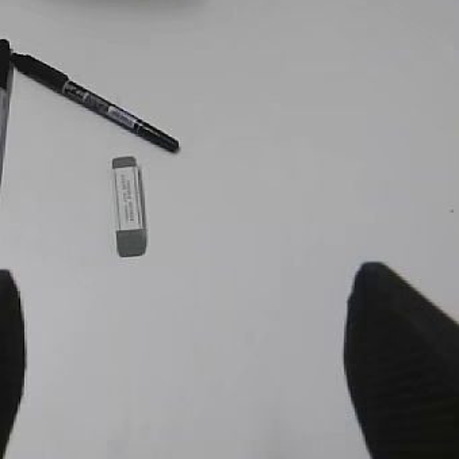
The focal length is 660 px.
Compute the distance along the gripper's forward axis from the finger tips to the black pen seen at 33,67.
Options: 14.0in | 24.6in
14.0in
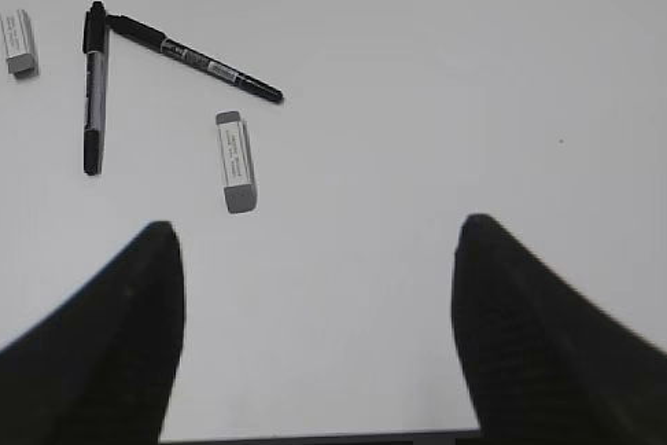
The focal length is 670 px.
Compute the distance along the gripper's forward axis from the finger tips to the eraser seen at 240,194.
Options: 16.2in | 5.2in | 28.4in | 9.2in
9.2in
